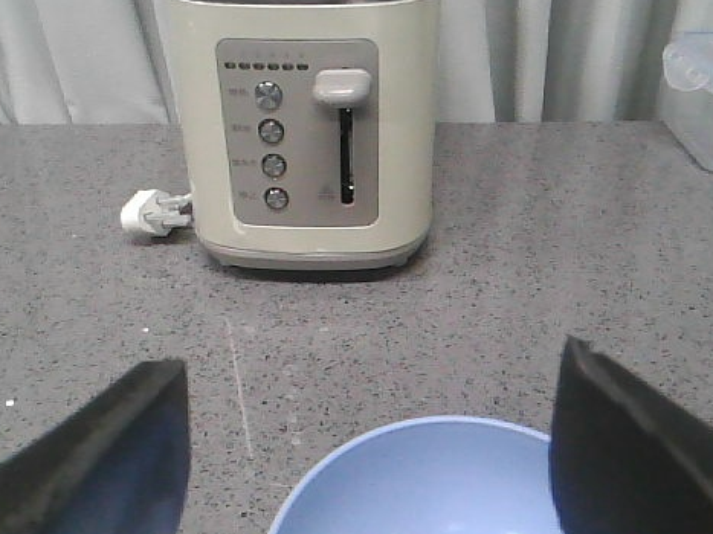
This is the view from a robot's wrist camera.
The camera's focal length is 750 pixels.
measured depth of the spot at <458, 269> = 47.2 cm
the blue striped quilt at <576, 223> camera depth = Blue striped quilt not found
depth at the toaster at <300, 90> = 38.5 cm
